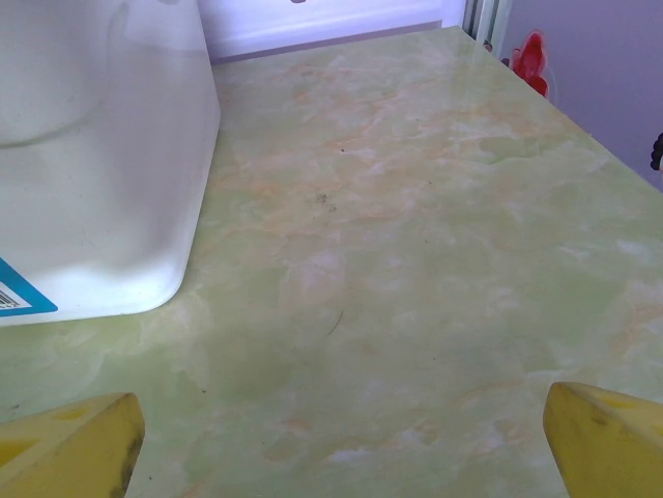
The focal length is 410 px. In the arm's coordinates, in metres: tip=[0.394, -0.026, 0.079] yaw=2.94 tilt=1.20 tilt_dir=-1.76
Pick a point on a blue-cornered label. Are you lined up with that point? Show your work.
Blue-cornered label: pixel (21, 296)
Spot straight below the gripper: (354, 485)
Gap right in the image ≈ -0.135 m
Gap up in the image ≈ 0.066 m
Image right, in the arm's axes = (cos(yaw), sin(yaw)) = (cos(2.94), sin(2.94)) = (-0.980, 0.200)
Image up, in the arm's axes = (-sin(yaw), cos(yaw)) = (-0.200, -0.980)
Move = gap right × image right + gap up × image up = -0.135 × (-0.980, 0.200) + 0.066 × (-0.200, -0.980) = (0.119, -0.092) m
Target = tip + move = (0.394, -0.026) + (0.119, -0.092) = (0.513, -0.118) m
Length of the move = √(0.119² + (-0.092)²) = 0.150 m
Lined up (within 0.02 m)? 0.150 ≥ 0.02, so no
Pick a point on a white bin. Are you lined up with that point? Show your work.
White bin: pixel (93, 156)
Spot straight below the gripper: (354, 485)
Gap right in the image ≈ -0.076 m
Gap up in the image ≈ 0.074 m
Image right, in the arm's axes = (cos(yaw), sin(yaw)) = (cos(2.94), sin(2.94)) = (-0.980, 0.200)
Image up, in the arm's axes = (-sin(yaw), cos(yaw)) = (-0.200, -0.980)
Move = gap right × image right + gap up × image up = -0.076 × (-0.980, 0.200) + 0.074 × (-0.200, -0.980) = (0.060, -0.088) m
Target = tip + move = (0.394, -0.026) + (0.060, -0.088) = (0.454, -0.114) m
Length of the move = √(0.060² + (-0.088)²) = 0.107 m
Lined up (within 0.02 m)? 0.107 ≥ 0.02, so no
